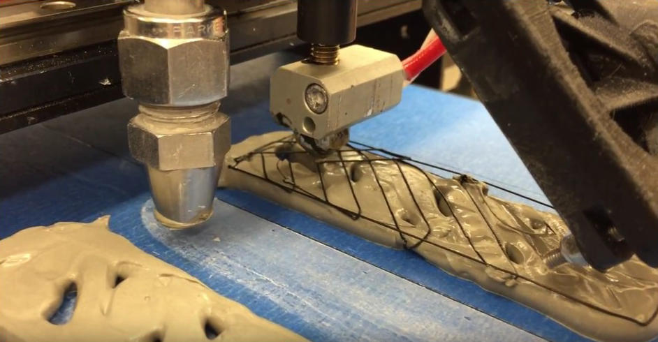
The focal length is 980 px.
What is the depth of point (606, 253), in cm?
16.2
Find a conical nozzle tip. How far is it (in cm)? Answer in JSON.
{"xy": [183, 195], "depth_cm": 19.2}
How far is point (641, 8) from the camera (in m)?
0.171
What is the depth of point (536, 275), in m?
0.192
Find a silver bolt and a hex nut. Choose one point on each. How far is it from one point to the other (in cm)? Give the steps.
Silver bolt: at (565, 254), depth ≈ 17.6 cm
Hex nut: at (179, 143), depth ≈ 18.2 cm
Gap in the image plane ≈ 7.3 cm
Depth gap = 18.2 - 17.6 = 0.6 cm
Distance = sqrt(gap in the image plane^2 + depth gap^2) = sqrt(7.3^2 + 0.6^2) = 7.3 cm
